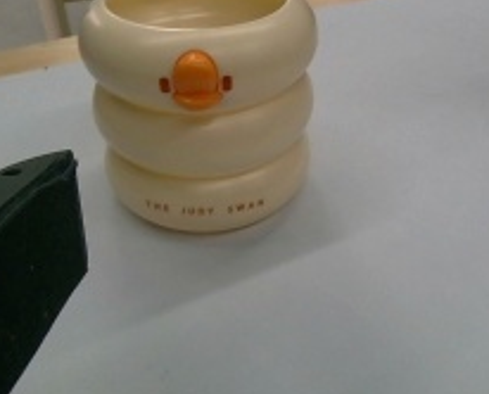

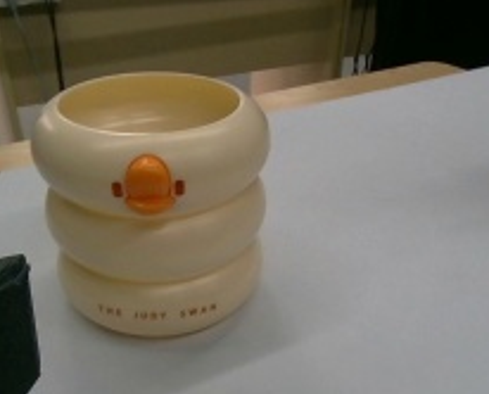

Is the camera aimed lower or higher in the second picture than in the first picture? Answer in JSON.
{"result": "higher"}

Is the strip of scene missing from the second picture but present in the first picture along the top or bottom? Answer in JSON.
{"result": "bottom"}

